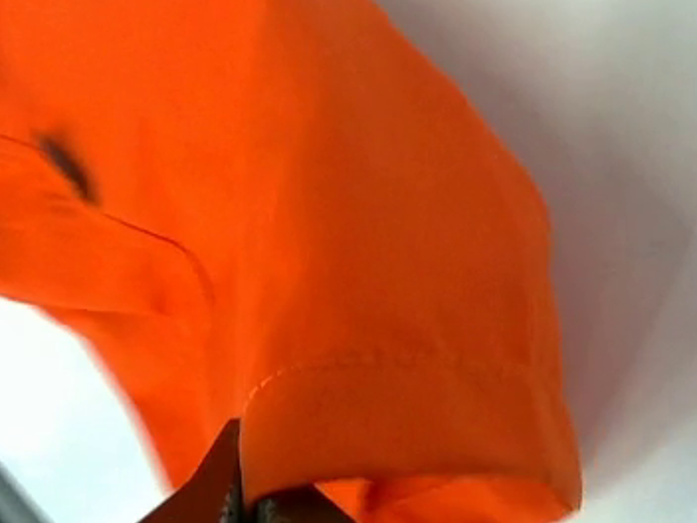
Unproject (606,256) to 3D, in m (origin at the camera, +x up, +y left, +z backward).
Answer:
(0.002, -0.068, -0.211)

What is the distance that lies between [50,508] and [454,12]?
0.379 meters

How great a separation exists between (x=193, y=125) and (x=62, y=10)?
0.076 meters

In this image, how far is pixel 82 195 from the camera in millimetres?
297

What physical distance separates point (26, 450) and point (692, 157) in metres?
0.427

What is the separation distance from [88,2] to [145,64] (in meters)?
0.036

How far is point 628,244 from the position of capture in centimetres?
20.7

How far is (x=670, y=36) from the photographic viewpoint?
7.89 inches

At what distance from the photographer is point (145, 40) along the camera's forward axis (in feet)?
0.888

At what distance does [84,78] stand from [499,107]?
15.7cm

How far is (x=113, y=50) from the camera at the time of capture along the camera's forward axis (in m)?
0.279

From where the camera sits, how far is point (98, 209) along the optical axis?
29.7 centimetres

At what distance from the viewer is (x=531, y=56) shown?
22.6 cm

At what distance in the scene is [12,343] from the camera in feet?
1.566

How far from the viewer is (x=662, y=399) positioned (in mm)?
201

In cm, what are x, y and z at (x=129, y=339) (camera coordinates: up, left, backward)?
(-3.0, 8.8, -30.5)

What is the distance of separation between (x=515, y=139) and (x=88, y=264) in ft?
0.568

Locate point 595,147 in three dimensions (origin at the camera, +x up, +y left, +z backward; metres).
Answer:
(0.030, -0.065, -0.213)
